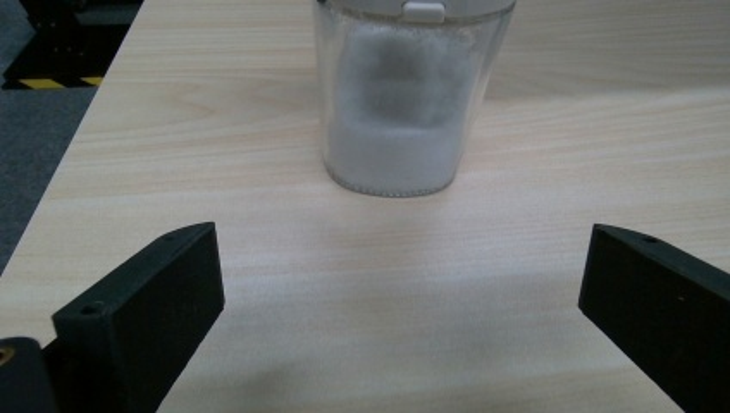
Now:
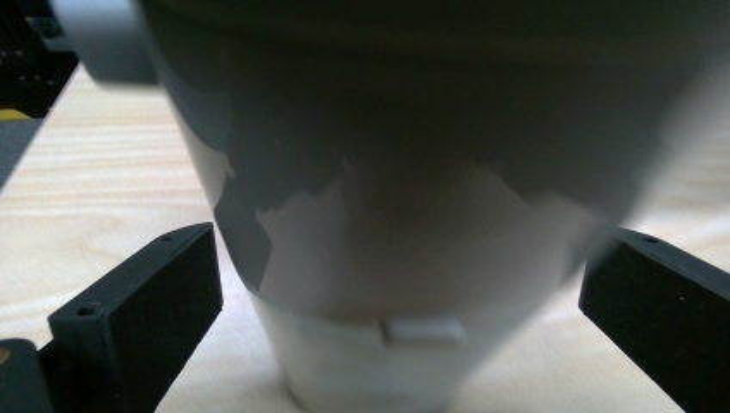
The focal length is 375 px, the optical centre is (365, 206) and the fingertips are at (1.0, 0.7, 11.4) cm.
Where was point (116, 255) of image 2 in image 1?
[201, 105]
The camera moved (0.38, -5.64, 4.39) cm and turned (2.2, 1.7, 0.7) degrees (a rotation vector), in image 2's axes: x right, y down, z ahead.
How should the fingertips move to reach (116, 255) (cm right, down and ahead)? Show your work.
In image 1: (201, 105)
Lens distortion: small
With the camera's turn undone = (201, 105) rotated by (-2.2, -1.7, -0.7) degrees = (188, 121)
Shift in y = 121 − 255 = -134 px
Pixels from centre = 121 − 206 = -85 px
Depth = (focal length × move down − pixels from centre × move ahead) ÷ shift = (375 × (-5.64) − (-85) × 4.39) ÷ (-134) = (-2115 − (-373.15)) ÷ (-134) = -1741.85 ÷ (-134) = 13.0 cm
Right of the camera = (x − centre x) × depth ÷ focal length = (116 − 365) × 13.0 ÷ 375 = -8.6 cm
Down from the camera = (y − centre y) × depth ÷ focal length = (255 − 206) × 13.0 ÷ 375 = 1.7 cm
From the fingertips = (right, down, depth) − fingertips = (-8.6, 1.7, 13.0) − (1.0, 0.7, 11.4) = (-9.6, 1.0, 1.6) cm
Between the fingers? no
